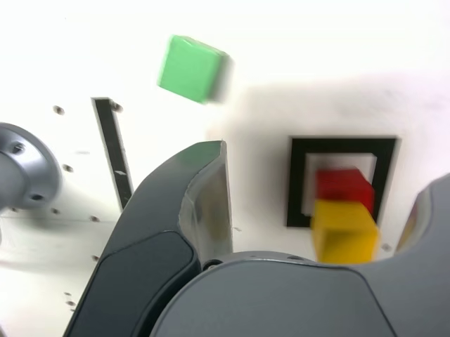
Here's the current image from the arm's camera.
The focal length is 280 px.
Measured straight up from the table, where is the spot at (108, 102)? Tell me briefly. It's 0.0 centimeters up.
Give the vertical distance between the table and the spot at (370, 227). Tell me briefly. It's 7.6 centimeters up.
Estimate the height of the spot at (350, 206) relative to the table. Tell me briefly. It's 4.7 centimeters up.
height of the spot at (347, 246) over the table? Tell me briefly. It's 8.0 centimeters up.
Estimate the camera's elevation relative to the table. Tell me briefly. It's 25.3 centimeters up.
